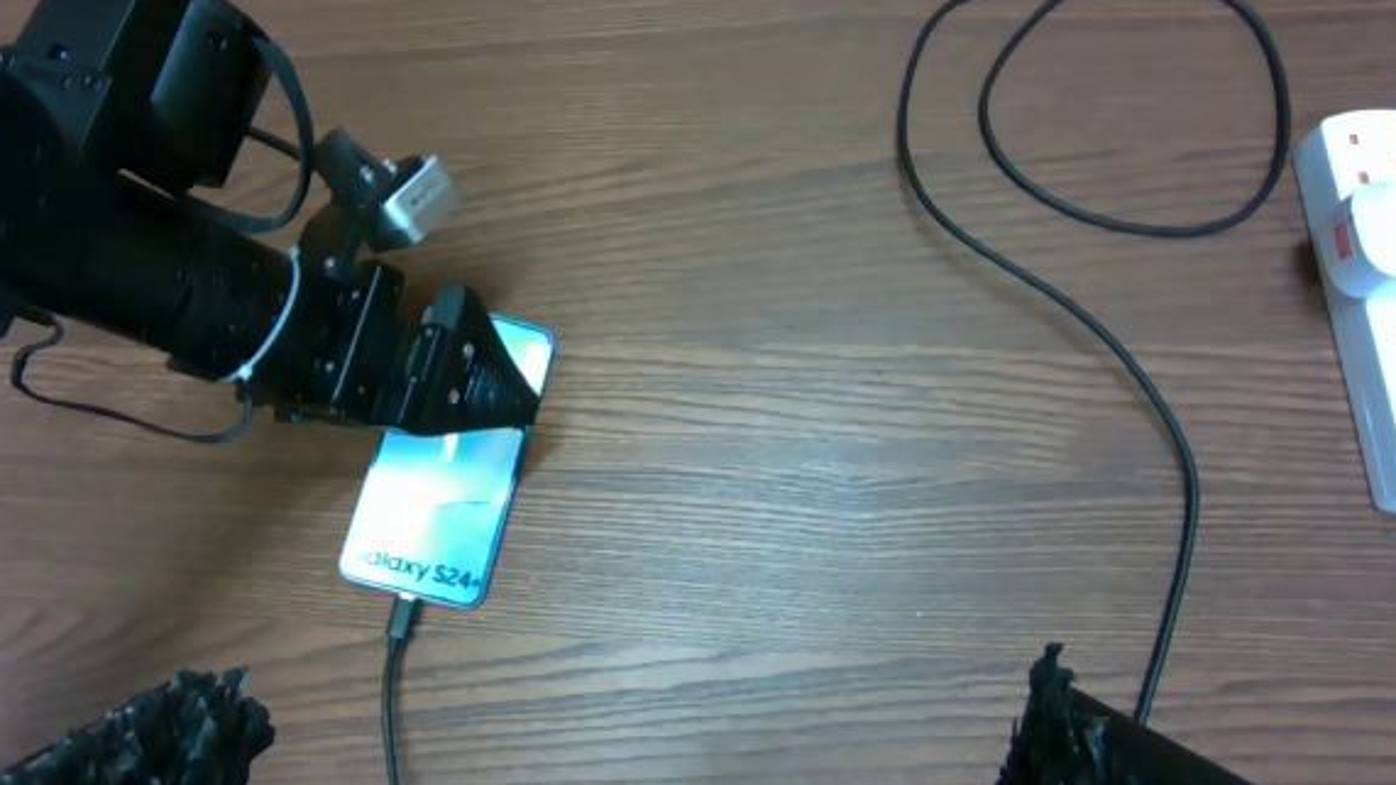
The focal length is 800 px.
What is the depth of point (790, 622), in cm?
39.8
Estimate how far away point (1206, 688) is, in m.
0.365
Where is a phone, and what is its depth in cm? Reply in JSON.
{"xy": [433, 507], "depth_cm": 42.9}
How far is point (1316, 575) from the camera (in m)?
0.372
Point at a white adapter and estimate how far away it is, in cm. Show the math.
Pixel: (1358, 160)
Edge pixels: (1360, 113), (1360, 446)
Size in the image = 446 - 113 = 333 px
Actual size ≈ 17.1 cm
Depth = focal length * actual size / size in the image = 800 * 17.1 / 333 = 41.1 cm
